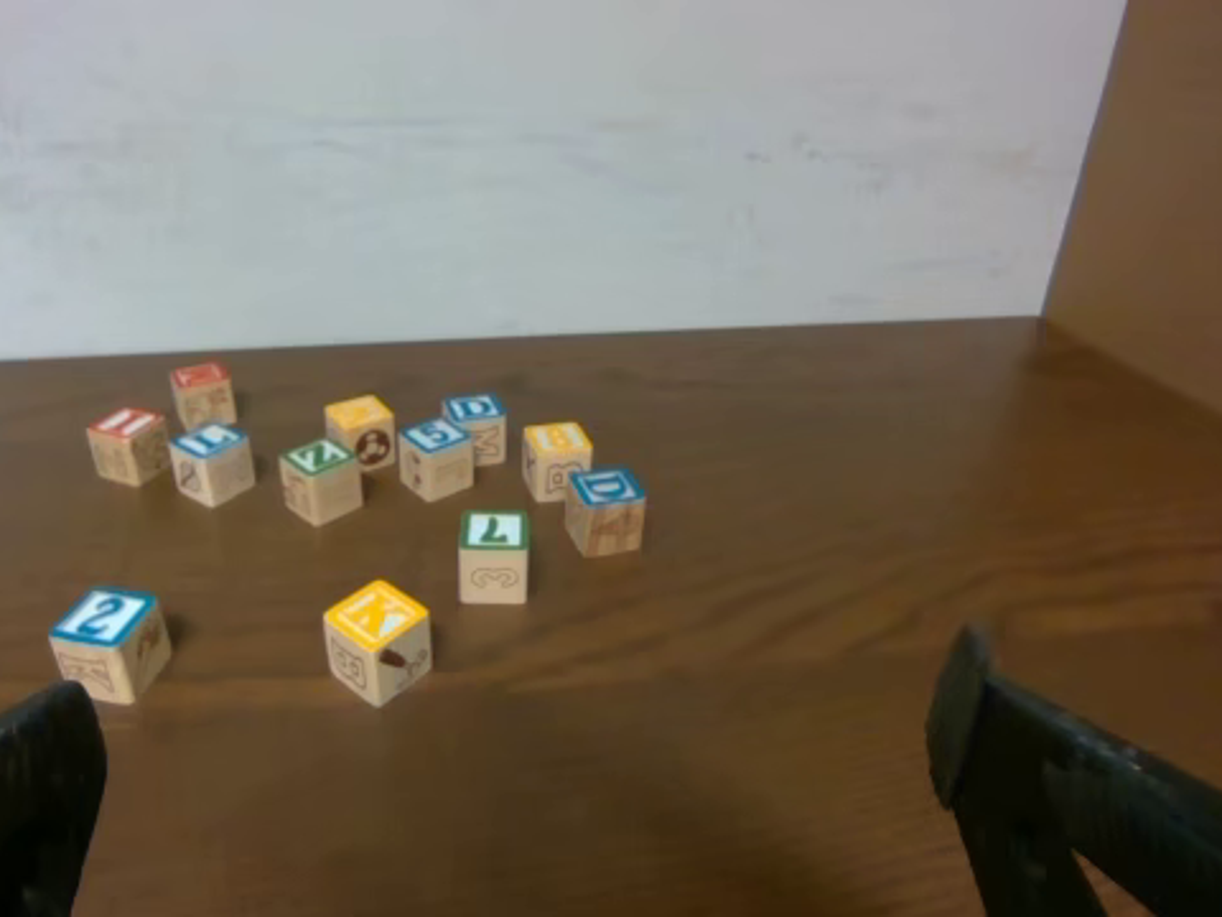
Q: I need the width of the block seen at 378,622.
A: 4.4 cm
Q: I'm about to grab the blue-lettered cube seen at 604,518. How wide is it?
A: 3.8 cm
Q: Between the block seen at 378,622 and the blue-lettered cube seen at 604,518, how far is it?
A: 12.5 cm
